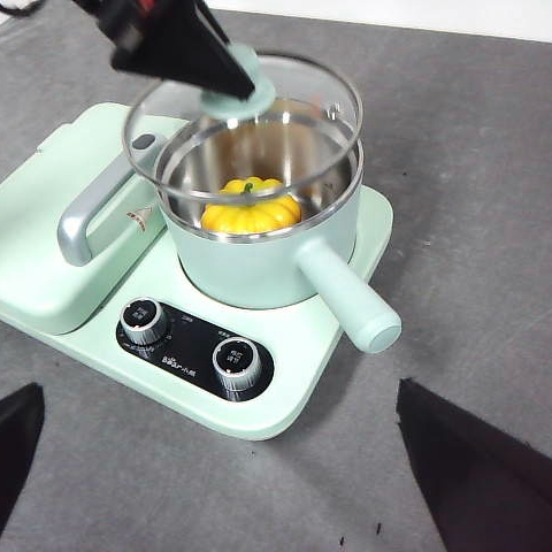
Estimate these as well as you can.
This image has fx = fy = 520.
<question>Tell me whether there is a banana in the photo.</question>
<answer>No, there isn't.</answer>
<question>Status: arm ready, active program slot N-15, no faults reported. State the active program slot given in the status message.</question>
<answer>N-15</answer>
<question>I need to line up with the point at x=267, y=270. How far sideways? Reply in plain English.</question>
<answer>The lateral offset of the point at x=267, y=270 from the gripper fingertips is 34 millimeters right.</answer>
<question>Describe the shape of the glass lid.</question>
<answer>The glass lid is round.</answer>
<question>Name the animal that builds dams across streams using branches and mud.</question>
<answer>Beavers build dams across streams using branches and mud.</answer>
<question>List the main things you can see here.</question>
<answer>A light green cooking appliance with two knobs, a pot with a handle, a glass lid, a yellow pumpkin-like item and black gripper parts on a grey surface.</answer>
